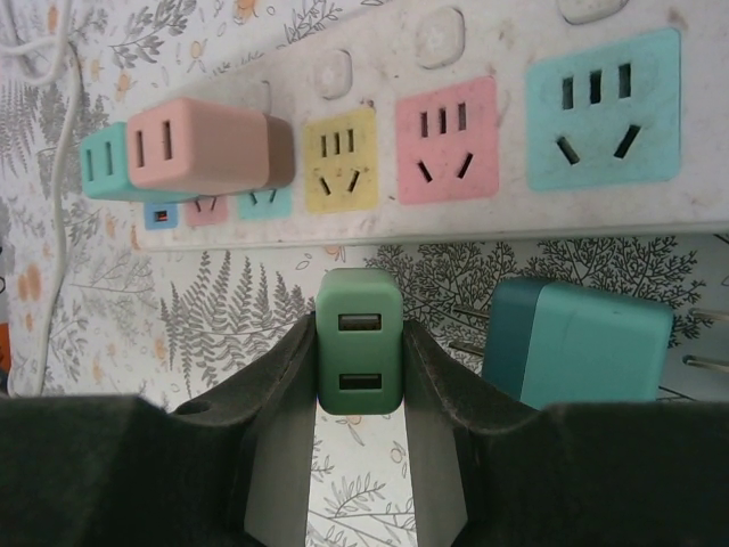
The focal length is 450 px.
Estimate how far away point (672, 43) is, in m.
0.098
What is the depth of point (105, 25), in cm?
31.9
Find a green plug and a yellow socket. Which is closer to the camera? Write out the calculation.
Green plug: at (359, 357), depth ≈ 13.1 cm
Yellow socket: at (340, 160), depth ≈ 15.9 cm
Depths: 13.1 < 15.9
Answer: green plug
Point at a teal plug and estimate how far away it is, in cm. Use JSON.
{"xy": [587, 343], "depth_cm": 11.8}
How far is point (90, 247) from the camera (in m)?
0.368
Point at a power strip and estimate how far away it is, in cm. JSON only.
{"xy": [513, 27], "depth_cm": 11.9}
